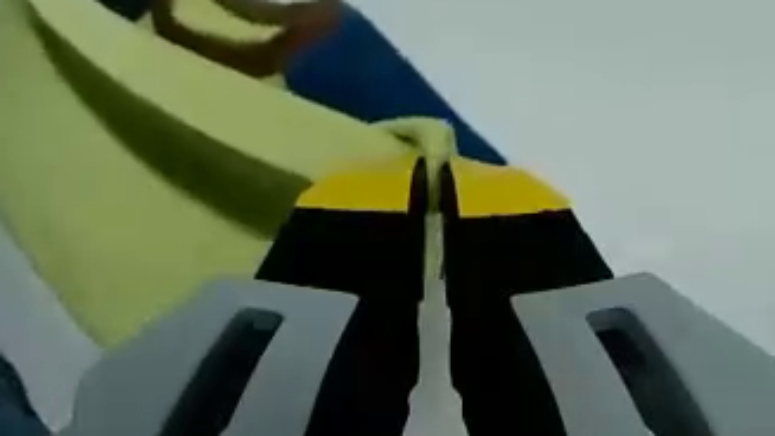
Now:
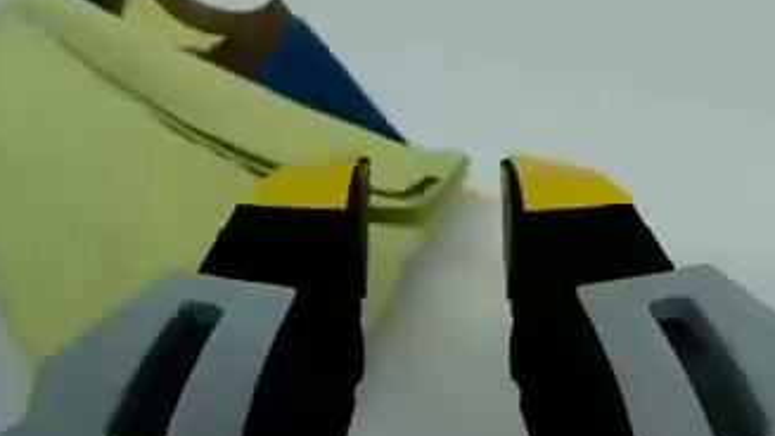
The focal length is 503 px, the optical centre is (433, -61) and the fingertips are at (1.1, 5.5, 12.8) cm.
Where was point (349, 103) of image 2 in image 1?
[413, 93]
